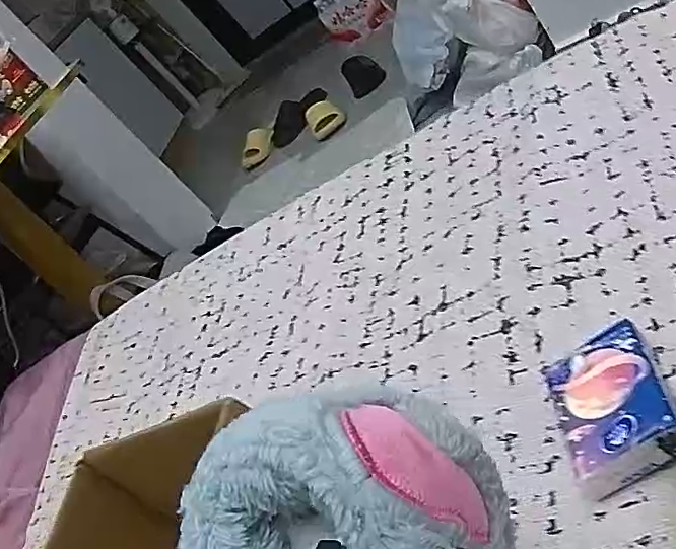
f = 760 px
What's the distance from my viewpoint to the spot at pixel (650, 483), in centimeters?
30.5 centimeters
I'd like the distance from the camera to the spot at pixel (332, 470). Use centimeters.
14.6 centimeters
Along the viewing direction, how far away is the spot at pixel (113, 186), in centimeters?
201.1 centimeters
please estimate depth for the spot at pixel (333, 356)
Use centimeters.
53.3 centimeters
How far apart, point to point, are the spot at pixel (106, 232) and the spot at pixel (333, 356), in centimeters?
161.2 centimeters
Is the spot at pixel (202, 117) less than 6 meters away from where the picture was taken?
yes
